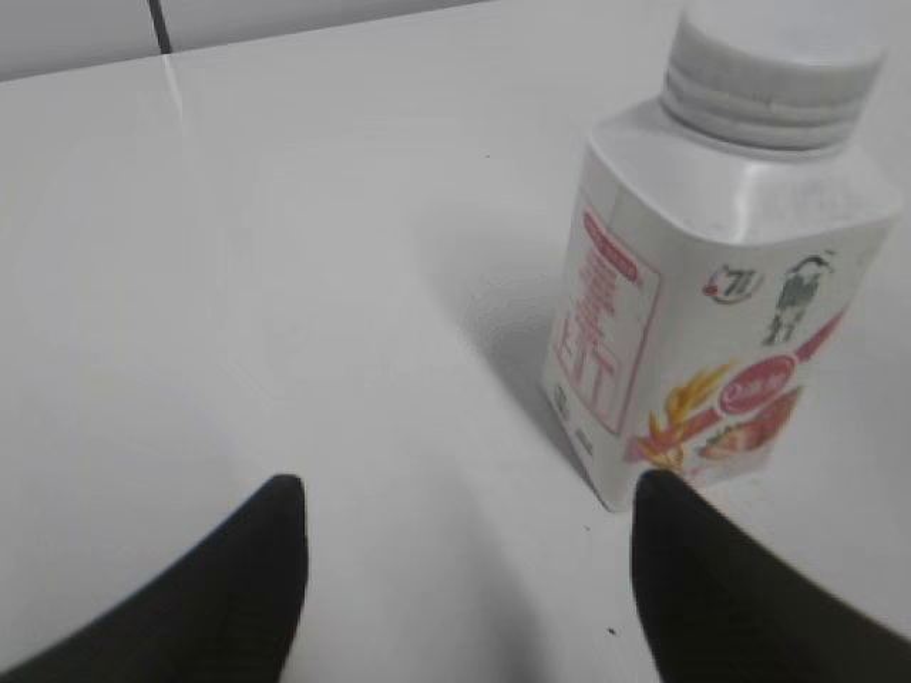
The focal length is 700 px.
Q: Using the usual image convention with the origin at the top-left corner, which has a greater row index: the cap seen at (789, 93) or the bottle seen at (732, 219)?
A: the bottle
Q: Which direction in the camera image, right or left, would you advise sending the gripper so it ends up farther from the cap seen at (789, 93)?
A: left
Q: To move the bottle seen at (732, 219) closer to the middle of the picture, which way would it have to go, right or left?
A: left
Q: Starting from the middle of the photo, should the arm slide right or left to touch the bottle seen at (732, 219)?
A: right
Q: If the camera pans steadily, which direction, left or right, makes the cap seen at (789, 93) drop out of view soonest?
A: left
